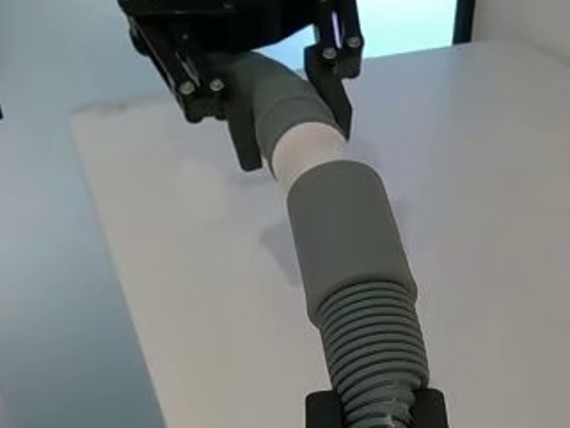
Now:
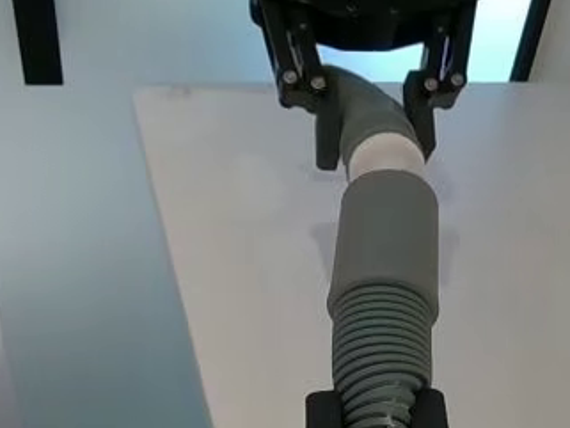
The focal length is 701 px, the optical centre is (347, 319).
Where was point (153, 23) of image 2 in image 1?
[82, 43]
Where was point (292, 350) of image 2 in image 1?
[245, 351]
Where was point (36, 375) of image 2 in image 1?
[32, 408]
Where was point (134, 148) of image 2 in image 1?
[86, 169]
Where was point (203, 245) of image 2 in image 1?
[150, 259]
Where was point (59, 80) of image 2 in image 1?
out of view
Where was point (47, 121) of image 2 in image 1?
out of view
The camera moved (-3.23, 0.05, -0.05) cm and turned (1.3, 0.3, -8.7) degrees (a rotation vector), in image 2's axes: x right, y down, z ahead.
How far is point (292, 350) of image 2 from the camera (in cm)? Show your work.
In image 1: (245, 351)
Lens distortion: small
Without the rotation = (245, 351) rotated by (-1.3, -0.3, 8.7) degrees = (236, 351)
Disparity in x = 236 − 292 = -56 px
Pixels from centre = 236 − 347 = -111 px
Depth = (focal length × move right − pixels from centre × move ahead) ÷ disparity = (701 × (-3.23) − (-111) × (-0.05)) ÷ (-56) = (-2264.23 − 5.55) ÷ (-56) = -2269.78 ÷ (-56) = 40.5 cm
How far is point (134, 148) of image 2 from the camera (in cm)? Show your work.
In image 1: (86, 169)
Lens distortion: small
Without the rotation = (86, 169) rotated by (-1.3, -0.3, 8.7) degrees = (108, 147)
Disparity in x = 108 − 134 = -26 px
Pixels from centre = 108 − 347 = -239 px
Depth = (focal length × move right − pixels from centre × move ahead) ÷ disparity = (701 × (-3.23) − (-239) × (-0.05)) ÷ (-26) = (-2264.23 − 11.95) ÷ (-26) = -2276.18 ÷ (-26) = 87.5 cm
